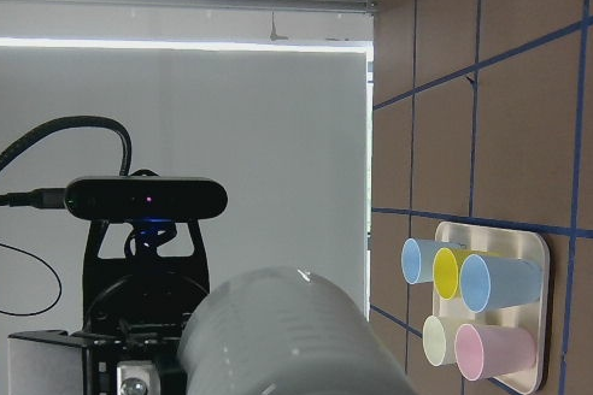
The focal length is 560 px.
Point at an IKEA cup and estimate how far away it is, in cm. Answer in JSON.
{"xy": [489, 349], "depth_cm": 71.4}
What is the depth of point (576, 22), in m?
0.642
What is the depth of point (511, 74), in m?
0.773
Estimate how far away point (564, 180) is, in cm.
67.5
